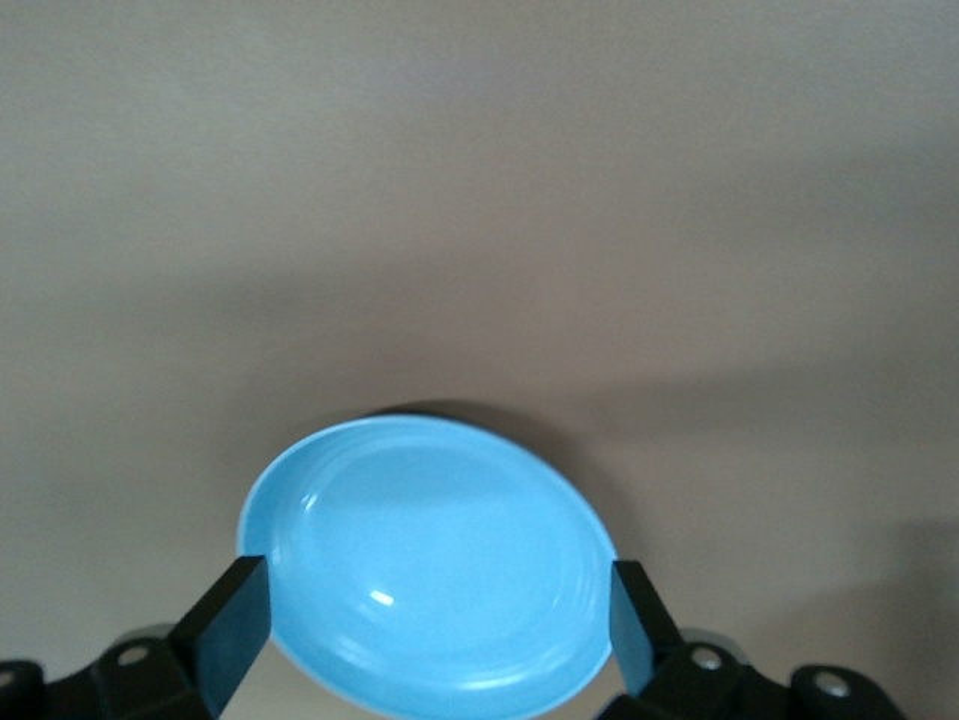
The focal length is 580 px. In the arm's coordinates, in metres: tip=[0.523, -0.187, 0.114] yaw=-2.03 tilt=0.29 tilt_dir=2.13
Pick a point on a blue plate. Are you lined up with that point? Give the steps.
Blue plate: at (441, 563)
Spot straight below the gripper: (496, 398)
Error right in the picture ≈ -0.029 m
Error up in the picture ≈ -0.096 m
Picture right, in the arm's axes = (cos(yaw), sin(yaw)) = (cos(-2.03), sin(-2.03)) = (-0.443, -0.896)
Picture up, in the arm's axes = (-sin(yaw), cos(yaw)) = (0.896, -0.443)
Move = error right × picture right + error up × picture up = -0.029 × (-0.443, -0.896) + (-0.096) × (0.896, -0.443) = (-0.073, 0.069) m
Goal = tip + move = (0.523, -0.187) + (-0.073, 0.069) = (0.450, -0.118) m
Distance to move = √((-0.073)² + 0.069²) = 0.100 m
Lined up (within 0.02 m)? 0.100 ≥ 0.02, so no
